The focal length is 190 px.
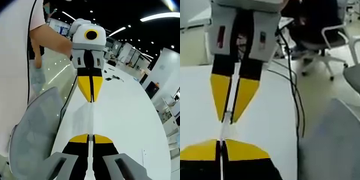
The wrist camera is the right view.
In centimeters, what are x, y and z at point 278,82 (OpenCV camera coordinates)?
(3.3, -2.8, 72.4)

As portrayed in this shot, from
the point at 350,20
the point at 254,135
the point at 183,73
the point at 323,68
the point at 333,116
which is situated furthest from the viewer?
the point at 350,20

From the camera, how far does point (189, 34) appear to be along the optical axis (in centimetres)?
405.7

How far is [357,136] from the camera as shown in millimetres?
309

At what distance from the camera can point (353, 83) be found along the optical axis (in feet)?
3.906

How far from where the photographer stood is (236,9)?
0.623 ft

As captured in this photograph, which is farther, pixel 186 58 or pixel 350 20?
pixel 350 20

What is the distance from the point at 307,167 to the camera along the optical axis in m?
0.403

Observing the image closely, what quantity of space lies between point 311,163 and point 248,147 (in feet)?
1.137

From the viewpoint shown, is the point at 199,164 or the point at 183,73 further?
the point at 183,73

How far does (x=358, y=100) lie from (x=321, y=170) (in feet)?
4.958

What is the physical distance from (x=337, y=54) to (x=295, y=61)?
24.56 inches

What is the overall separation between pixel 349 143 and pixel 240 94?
0.252 meters

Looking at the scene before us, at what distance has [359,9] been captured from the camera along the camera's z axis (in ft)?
11.939

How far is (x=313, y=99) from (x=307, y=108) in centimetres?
15.2

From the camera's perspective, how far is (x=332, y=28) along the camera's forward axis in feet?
5.412

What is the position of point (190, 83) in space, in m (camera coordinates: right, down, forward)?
(-0.352, -0.024, 0.775)

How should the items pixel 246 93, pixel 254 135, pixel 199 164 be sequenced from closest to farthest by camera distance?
pixel 199 164, pixel 246 93, pixel 254 135

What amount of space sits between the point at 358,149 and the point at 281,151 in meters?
0.216

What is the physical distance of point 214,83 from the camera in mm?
177

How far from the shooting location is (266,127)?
538mm

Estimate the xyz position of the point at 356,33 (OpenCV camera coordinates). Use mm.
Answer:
(1671, -915, 3051)
